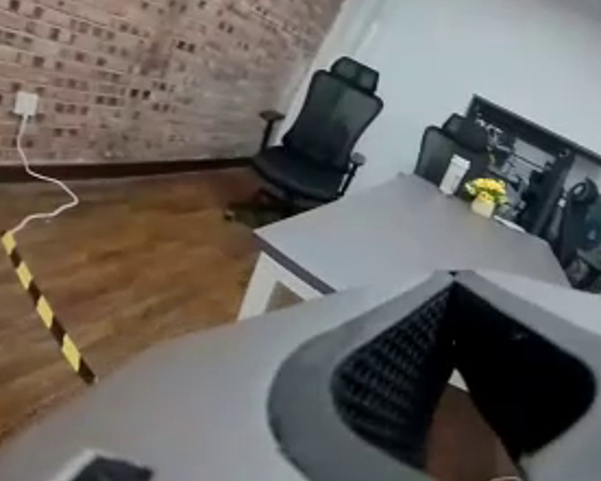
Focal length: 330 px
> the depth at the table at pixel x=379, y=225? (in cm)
Somewhere near 88.0cm.
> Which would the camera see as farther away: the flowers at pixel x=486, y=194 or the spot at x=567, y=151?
The spot at x=567, y=151.
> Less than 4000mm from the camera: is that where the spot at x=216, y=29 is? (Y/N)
Y
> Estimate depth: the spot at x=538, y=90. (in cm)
171.6cm from the camera.
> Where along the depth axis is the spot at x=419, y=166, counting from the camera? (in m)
Estimated at 2.024m.
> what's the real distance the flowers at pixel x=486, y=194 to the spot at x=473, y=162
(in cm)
The distance is about 72.6cm.
